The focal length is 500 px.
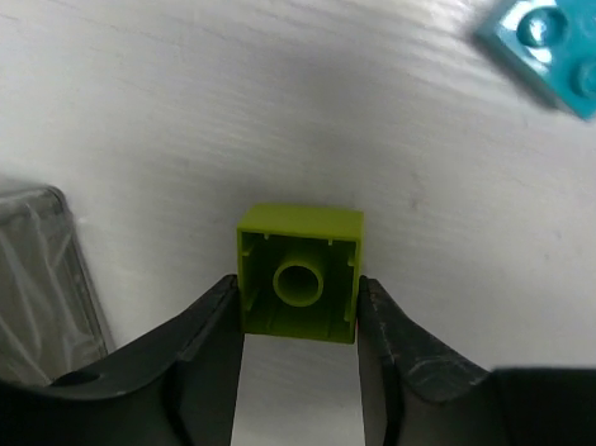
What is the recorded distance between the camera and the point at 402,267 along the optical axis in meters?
0.15

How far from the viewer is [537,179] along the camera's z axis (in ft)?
0.44

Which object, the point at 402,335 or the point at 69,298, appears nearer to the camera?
the point at 402,335

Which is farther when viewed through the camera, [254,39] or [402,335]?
[254,39]

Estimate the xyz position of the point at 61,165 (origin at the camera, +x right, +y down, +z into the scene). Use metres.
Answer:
(-0.071, -0.017, 0.151)

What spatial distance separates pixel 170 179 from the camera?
0.15 meters

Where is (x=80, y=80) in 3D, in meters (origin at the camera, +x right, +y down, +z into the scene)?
(-0.061, -0.040, 0.141)

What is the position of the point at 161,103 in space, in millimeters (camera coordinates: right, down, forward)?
(-38, -33, 141)

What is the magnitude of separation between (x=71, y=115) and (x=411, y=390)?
0.12 m

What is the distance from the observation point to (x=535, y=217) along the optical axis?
13.9 centimetres

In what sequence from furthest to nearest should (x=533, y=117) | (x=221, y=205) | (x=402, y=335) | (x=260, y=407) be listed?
1. (x=260, y=407)
2. (x=221, y=205)
3. (x=533, y=117)
4. (x=402, y=335)

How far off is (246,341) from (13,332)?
0.07 m

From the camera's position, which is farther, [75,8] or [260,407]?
[260,407]

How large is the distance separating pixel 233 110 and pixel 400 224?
0.06 meters

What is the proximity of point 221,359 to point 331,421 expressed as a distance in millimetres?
85

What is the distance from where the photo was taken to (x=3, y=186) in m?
0.16

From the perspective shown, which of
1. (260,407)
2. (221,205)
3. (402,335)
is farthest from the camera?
(260,407)

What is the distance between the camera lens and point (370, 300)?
11.8 centimetres

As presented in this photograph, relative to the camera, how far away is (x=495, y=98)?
12.9 cm

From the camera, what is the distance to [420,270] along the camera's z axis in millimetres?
150

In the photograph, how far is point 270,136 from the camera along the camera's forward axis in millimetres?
140

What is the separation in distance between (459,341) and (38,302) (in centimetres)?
12.5

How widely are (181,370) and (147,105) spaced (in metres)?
0.09
